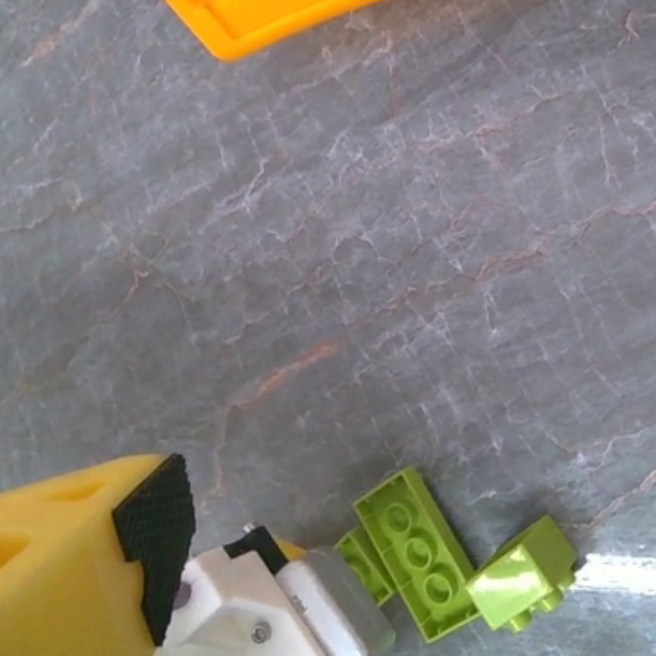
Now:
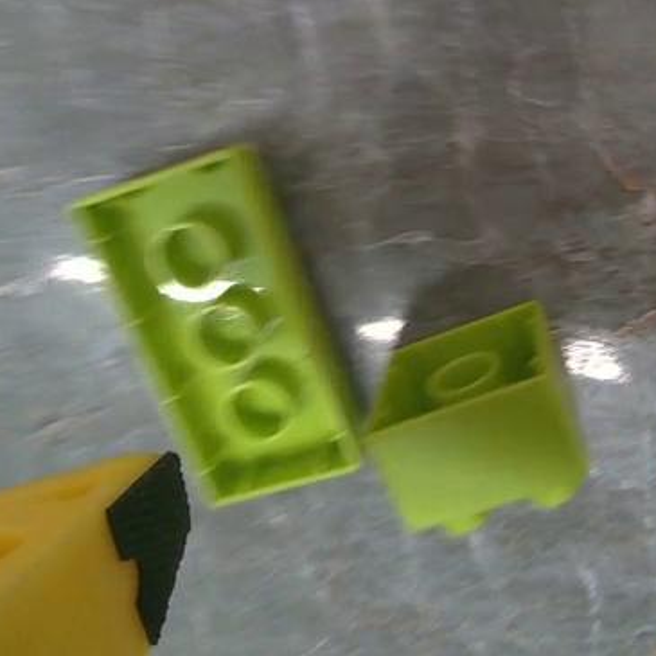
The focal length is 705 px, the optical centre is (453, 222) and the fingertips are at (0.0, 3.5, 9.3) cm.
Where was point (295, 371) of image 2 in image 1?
[451, 568]
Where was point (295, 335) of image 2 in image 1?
[446, 549]
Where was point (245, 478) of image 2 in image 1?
[439, 627]
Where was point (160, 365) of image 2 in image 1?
[396, 571]
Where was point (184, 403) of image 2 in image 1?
[407, 590]
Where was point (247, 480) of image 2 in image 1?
[440, 628]
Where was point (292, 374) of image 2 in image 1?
[450, 570]
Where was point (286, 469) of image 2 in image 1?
[455, 620]
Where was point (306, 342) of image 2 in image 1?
[452, 553]
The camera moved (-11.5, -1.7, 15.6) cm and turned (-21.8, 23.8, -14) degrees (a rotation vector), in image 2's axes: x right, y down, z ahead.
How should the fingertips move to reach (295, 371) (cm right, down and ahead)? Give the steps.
Same point in image 1: (451, 568)
Lens distortion: small
Without the rotation = (451, 568) rotated by (21.8, -23.8, 14) degrees = (101, 247)
Shift in x = 101 − 295 = -194 px
Pixels from centre = 101 − 453 = -352 px
Depth = (focal length × move right − pixels from centre × move ahead) / shift = (705 × (-11.5) − (-352) × 15.6) / (-194) = (-8107.5 − (-5491.2)) / (-194) = -2616.3 / (-194) = 13.5 cm
Right of the camera = (x − centre x) × depth / focal length = (295 − 453) × 13.5 / 705 = -3.0 cm
Down from the camera = (y − centre y) × depth / focal length = (371 − 222) × 13.5 / 705 = 2.9 cm
From the fingertips = (right, down, depth) − fingertips = (-3.0, 2.9, 13.5) − (0.0, 3.5, 9.3) = (-3.0, -0.6, 4.2) cm
Between the fingers? no
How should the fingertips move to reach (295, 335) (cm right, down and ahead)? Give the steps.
Same point in image 1: (446, 549)
Lens distortion: small
Without the rotation = (446, 549) rotated by (21.8, -23.8, 14) degrees = (98, 229)
Shift in x = 98 − 295 = -197 px
Pixels from centre = 98 − 453 = -355 px
Depth = (focal length × move right − pixels from centre × move ahead) / shift = (705 × (-11.5) − (-355) × 15.6) / (-197) = (-8107.5 − (-5538)) / (-197) = -2569.5 / (-197) = 13.0 cm
Right of the camera = (x − centre x) × depth / focal length = (295 − 453) × 13.0 / 705 = -2.9 cm
Down from the camera = (y − centre y) × depth / focal length = (335 − 222) × 13.0 / 705 = 2.1 cm
From the fingertips = (right, down, depth) − fingertips = (-2.9, 2.1, 13.0) − (0.0, 3.5, 9.3) = (-2.9, -1.4, 3.7) cm
Between the fingers? no
